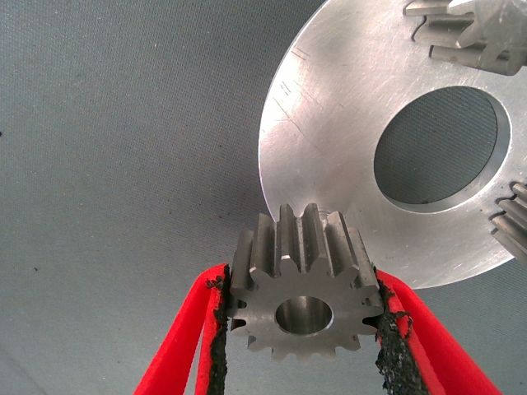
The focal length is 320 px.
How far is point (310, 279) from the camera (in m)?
0.078
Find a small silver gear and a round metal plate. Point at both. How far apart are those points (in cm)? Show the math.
Small silver gear: at (305, 287), depth ≈ 8.0 cm
Round metal plate: at (354, 67), depth ≈ 10.8 cm
Difference in the image plane ≈ 6.9 cm
Depth difference = 10.8 - 8.0 = 2.8 cm
Straight-line distance = √(difference in the image plane² + depth difference²) = √(6.9² + 2.8²) = 7.4 cm
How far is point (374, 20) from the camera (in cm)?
10.0
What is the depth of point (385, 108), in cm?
11.4
